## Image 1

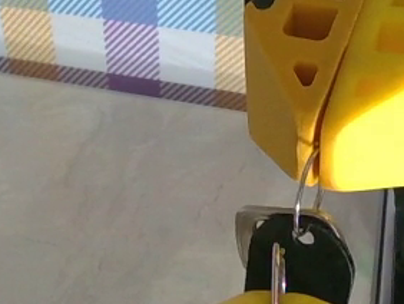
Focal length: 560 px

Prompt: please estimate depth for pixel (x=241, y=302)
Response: 8.8 cm

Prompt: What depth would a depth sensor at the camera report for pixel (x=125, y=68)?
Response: 89.1 cm

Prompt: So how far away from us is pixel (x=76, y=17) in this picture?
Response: 87.1 cm

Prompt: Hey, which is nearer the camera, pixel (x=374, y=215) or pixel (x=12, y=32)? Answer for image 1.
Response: Pixel (x=374, y=215)

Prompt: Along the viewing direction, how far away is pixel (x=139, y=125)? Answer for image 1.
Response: 74.4 cm

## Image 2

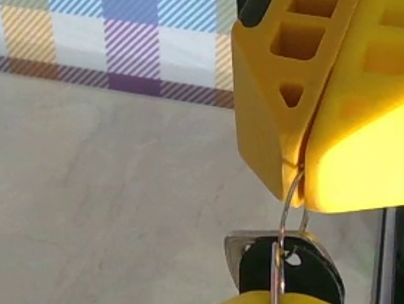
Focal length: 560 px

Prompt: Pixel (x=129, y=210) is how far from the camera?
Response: 60.1 cm

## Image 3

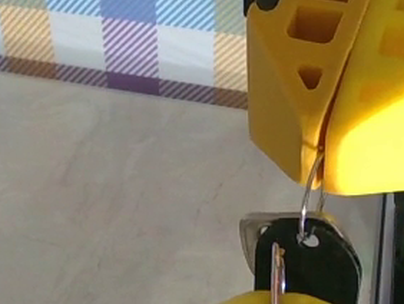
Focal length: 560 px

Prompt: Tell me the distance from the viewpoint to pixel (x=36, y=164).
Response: 67.2 cm

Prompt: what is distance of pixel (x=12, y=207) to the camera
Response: 60.8 cm

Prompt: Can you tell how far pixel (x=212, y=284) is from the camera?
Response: 51.2 cm

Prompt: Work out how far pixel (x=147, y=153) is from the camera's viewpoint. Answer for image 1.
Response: 68.9 cm

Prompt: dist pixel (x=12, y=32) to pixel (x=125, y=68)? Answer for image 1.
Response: 19.5 cm

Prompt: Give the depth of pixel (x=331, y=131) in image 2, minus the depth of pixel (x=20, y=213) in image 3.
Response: -50.1 cm

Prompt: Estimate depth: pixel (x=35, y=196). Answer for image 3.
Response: 62.1 cm

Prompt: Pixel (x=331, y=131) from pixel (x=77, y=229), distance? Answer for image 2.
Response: 50.6 cm

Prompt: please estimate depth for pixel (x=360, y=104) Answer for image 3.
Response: 9.8 cm

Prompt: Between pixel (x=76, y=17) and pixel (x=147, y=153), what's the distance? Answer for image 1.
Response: 30.2 cm

